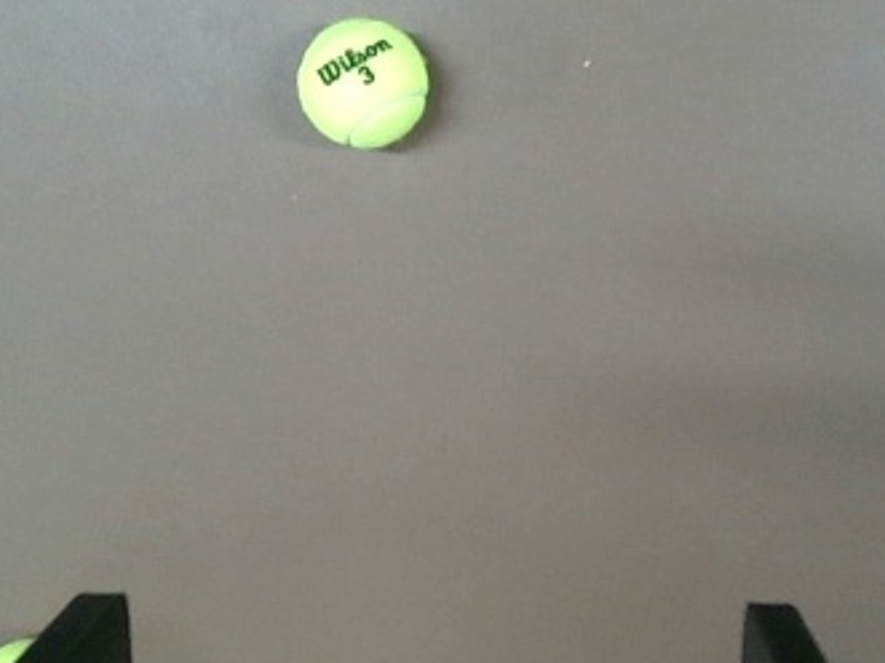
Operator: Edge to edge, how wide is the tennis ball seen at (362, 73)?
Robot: A gripper closing on the tennis ball seen at (362, 73) needs an opening of about 0.068 m.
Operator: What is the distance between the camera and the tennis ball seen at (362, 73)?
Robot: The tennis ball seen at (362, 73) is at a depth of 0.530 m.
